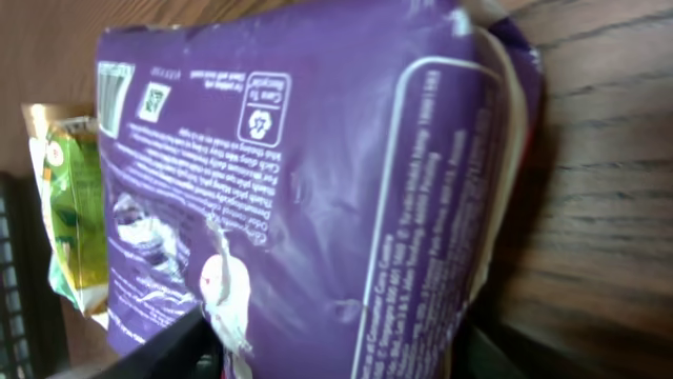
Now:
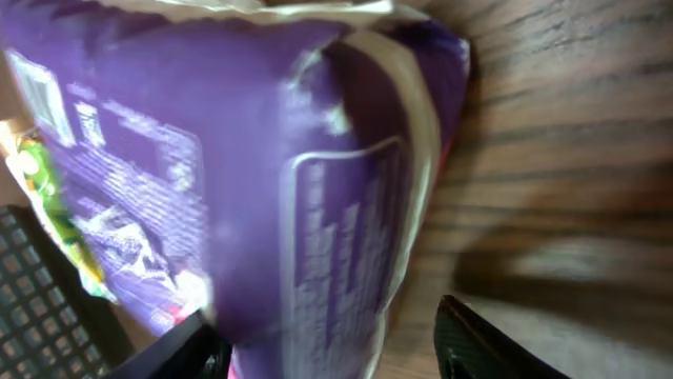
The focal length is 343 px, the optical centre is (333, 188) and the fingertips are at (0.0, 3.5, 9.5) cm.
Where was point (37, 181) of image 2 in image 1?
[55, 173]
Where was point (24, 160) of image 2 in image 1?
[51, 151]
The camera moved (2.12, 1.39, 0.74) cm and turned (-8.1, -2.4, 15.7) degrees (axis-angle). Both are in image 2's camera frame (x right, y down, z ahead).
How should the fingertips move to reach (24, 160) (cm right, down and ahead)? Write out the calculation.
Same point in image 1: (51, 151)
Lens distortion: small
Corrected for the turn = (51, 151) rotated by (8.1, 2.4, -15.7) degrees = (66, 179)
Parallax in x = 66 - 24 = 42 px
Pixels from centre = 66 - 333 = -267 px
Depth = (focal length * move right - pixels from centre * move ahead) / parallax = (343 * 2.12 - (-267) * 0.74) / 42 = (727.16 - (-197.58)) / 42 = 924.74 / 42 = 22.0 cm
Right of the camera ~ -20.1 cm
Down from the camera ~ -1.8 cm
From the fingertips = (right, down, depth) - fingertips = (-20.1, -1.8, 22.0) - (0.0, 3.5, 9.5) = (-20.1, -5.3, 12.5) cm
Between the fingers? no
